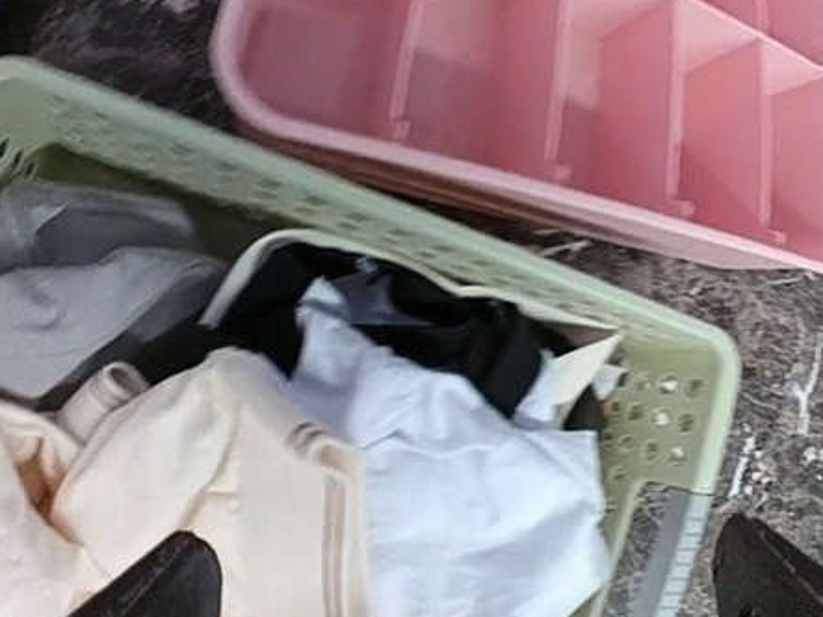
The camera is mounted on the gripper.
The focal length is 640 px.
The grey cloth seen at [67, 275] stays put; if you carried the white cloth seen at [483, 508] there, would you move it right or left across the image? left
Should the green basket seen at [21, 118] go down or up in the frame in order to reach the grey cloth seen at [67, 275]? down
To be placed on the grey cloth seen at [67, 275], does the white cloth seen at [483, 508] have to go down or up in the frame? up
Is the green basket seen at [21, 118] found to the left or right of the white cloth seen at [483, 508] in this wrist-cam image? left
